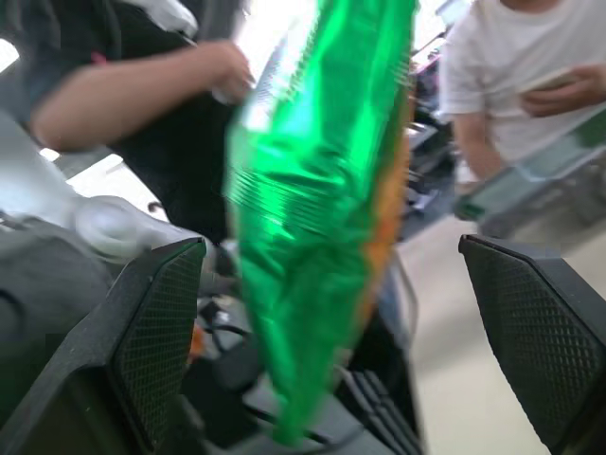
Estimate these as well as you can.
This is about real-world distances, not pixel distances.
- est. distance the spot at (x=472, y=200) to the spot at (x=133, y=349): 0.51 m
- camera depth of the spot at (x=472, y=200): 0.49 m
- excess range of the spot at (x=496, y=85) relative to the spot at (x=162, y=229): 0.50 m
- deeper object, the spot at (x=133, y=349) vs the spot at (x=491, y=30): The spot at (x=491, y=30)
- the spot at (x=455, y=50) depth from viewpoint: 0.86 m
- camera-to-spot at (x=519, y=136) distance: 0.88 m
